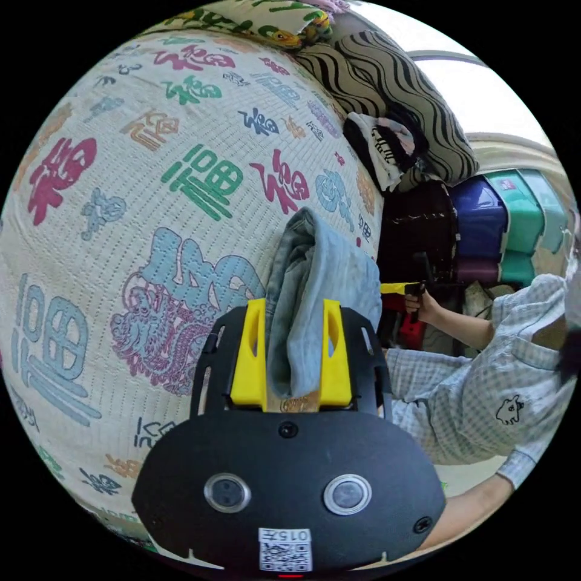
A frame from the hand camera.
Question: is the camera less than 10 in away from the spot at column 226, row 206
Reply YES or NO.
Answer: YES.

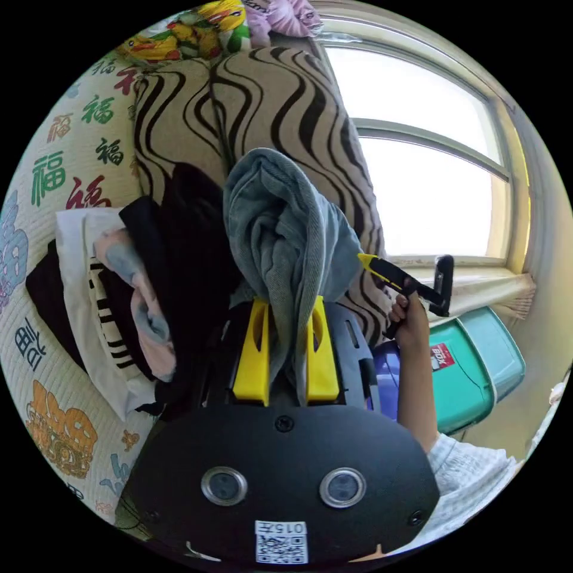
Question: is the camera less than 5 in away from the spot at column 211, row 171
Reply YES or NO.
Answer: NO.

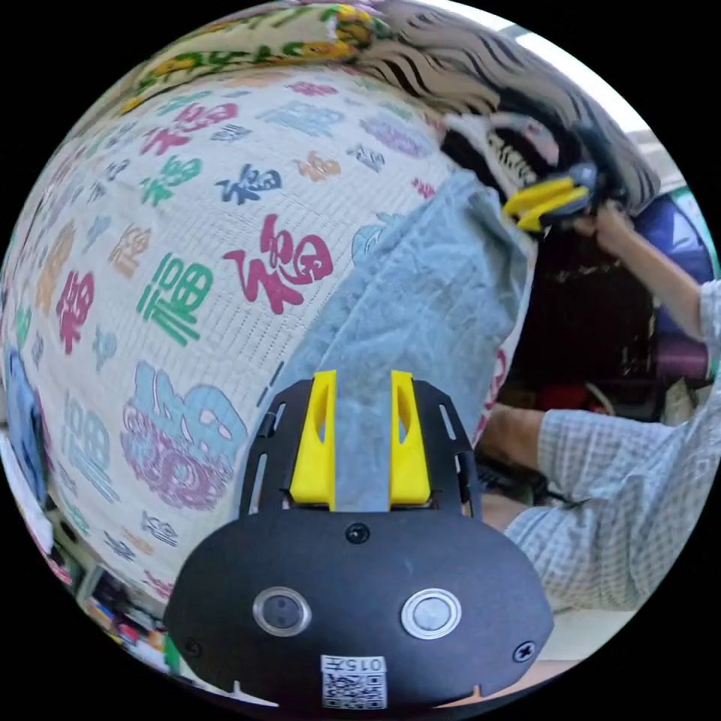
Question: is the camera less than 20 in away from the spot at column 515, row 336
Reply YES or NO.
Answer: YES.

